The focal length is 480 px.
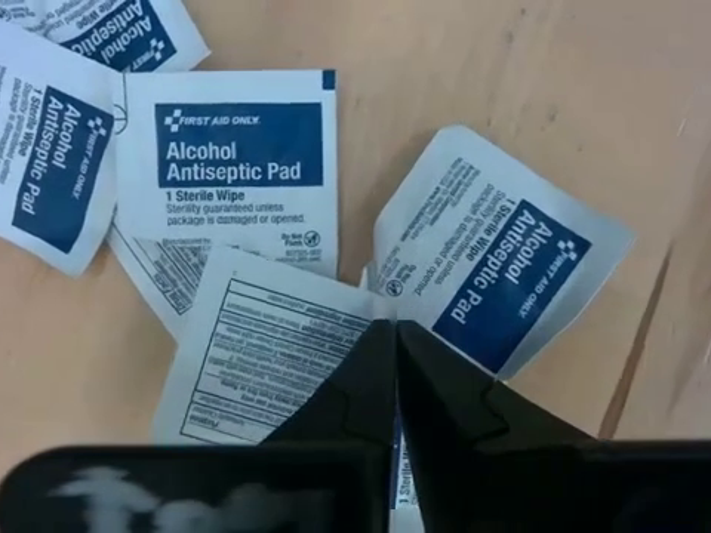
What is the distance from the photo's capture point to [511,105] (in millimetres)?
116

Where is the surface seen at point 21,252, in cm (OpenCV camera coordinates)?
(-8.6, -0.4, 12.3)

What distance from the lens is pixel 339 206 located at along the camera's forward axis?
0.386 feet

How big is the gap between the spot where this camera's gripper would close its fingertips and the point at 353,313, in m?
0.01

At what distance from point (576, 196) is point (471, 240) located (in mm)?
29

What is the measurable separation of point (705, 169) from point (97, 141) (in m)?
0.15

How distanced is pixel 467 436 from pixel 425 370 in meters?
0.02

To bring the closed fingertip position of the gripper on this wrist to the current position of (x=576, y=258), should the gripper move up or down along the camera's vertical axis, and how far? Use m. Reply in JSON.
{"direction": "up", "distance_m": 0.020}

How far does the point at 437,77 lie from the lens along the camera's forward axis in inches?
4.59

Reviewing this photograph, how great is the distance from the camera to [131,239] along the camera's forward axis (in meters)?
0.12

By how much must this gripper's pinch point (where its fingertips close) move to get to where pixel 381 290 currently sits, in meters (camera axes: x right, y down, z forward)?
(-0.005, -0.013, 0.003)

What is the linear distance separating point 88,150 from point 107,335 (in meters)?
0.05

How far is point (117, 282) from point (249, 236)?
4.0 cm

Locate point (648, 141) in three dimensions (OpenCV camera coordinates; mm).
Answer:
(70, -30, 115)

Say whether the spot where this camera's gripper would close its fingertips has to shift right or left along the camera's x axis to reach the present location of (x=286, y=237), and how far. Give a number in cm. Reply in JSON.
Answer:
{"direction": "left", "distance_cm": 2.7}

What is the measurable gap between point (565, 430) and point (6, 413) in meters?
0.14

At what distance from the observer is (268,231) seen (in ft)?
0.36

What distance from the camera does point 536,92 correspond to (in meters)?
0.12

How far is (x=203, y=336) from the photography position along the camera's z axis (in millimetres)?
113

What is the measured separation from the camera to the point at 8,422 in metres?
0.12

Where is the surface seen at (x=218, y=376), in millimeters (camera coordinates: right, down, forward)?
(-32, 26, 113)

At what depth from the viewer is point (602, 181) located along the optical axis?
115 millimetres
